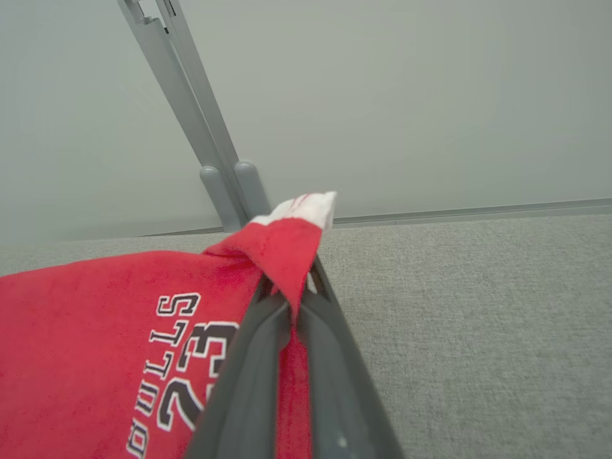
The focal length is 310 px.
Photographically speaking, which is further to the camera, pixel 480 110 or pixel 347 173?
pixel 347 173

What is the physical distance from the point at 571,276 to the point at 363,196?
40.0 cm

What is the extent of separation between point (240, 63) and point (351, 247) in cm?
32.3

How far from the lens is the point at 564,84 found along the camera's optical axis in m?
0.431

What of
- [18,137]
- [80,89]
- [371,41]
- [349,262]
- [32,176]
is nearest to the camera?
[349,262]

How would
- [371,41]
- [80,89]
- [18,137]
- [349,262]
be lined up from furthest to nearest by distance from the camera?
[18,137], [80,89], [371,41], [349,262]

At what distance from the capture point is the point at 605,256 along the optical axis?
0.209 meters

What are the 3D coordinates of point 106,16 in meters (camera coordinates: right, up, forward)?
(-0.262, 0.280, 0.380)

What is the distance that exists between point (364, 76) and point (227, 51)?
18.9cm

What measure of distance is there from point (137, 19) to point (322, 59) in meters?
0.249

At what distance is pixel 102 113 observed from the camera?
478 millimetres

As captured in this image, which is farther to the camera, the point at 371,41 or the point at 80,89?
the point at 80,89

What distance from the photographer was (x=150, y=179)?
0.576 metres

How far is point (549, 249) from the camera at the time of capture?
220 mm

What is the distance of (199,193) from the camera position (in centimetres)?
59.7

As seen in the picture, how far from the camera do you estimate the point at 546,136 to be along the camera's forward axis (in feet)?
1.605

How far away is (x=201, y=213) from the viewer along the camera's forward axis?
0.636 metres

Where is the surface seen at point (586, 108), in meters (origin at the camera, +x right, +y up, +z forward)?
(0.393, 0.171, 0.454)

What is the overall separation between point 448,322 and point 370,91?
13.99 inches

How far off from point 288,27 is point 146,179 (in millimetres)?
375

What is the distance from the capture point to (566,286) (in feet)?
0.643

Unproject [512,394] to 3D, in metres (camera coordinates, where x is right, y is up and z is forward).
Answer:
(0.100, -0.080, 0.158)

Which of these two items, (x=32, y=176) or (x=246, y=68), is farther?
(x=32, y=176)
